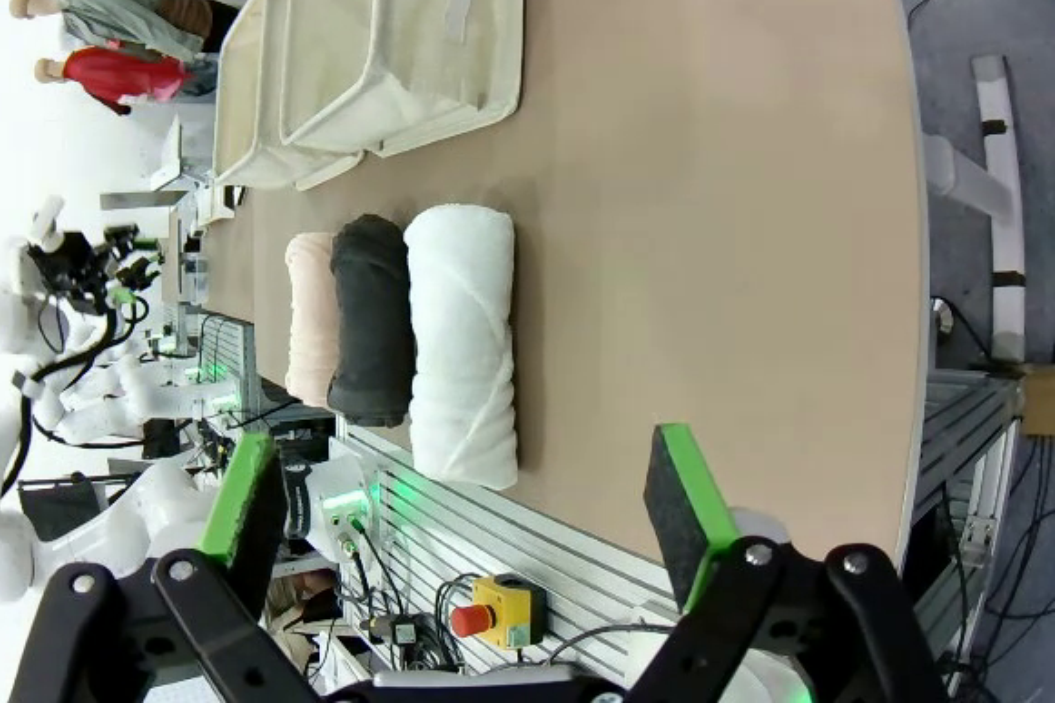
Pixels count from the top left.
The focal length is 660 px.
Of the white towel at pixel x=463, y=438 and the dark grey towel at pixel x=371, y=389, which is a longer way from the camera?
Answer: The dark grey towel is the farther one.
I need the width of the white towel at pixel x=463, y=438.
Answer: The white towel at pixel x=463, y=438: about 6.9 cm.
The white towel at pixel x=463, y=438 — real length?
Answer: I make the white towel at pixel x=463, y=438 about 20.6 cm.
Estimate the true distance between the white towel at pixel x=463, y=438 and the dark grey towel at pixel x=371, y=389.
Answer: 18.6 cm
